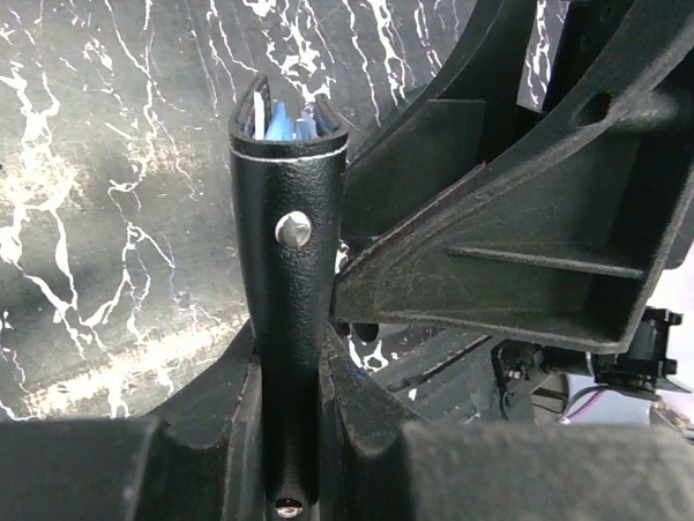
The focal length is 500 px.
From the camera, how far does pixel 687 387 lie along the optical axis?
1.593ft

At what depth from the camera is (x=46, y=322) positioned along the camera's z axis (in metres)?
0.28

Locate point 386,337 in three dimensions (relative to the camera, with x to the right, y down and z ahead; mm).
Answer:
(34, 70, 459)

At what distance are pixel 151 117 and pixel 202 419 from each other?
301mm

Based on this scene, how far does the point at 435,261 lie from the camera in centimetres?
13.8

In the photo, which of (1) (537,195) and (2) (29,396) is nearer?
(1) (537,195)

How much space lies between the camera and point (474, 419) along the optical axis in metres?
0.53

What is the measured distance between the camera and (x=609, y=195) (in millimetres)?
137

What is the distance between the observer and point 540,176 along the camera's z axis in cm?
13.1

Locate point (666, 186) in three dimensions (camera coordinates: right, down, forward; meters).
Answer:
(0.076, -0.018, 0.126)

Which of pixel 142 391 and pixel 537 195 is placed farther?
pixel 142 391

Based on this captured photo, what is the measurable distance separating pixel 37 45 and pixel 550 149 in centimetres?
30.1

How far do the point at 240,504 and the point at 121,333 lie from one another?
27.5 centimetres

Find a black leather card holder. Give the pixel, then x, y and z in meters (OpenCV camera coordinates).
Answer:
(290, 245), at (-0.010, -0.003, 0.089)

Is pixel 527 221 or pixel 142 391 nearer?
pixel 527 221

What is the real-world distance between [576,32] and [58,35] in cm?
28.6

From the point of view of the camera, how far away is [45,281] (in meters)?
0.28

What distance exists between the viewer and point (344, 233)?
7.72 inches
